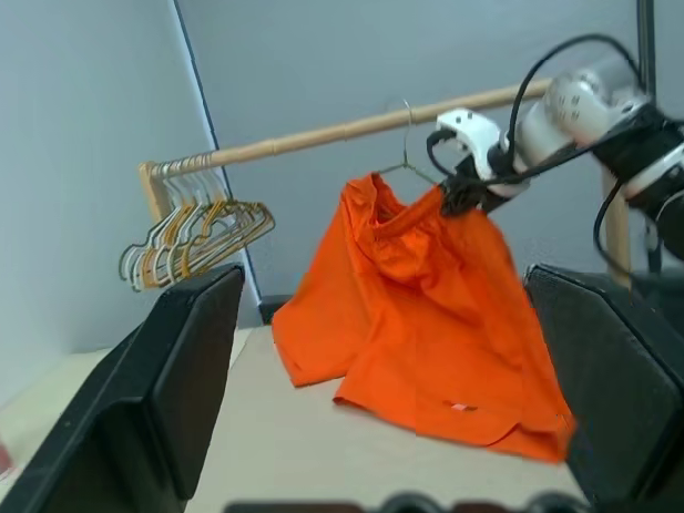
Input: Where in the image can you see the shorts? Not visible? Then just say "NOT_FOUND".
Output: column 417, row 310
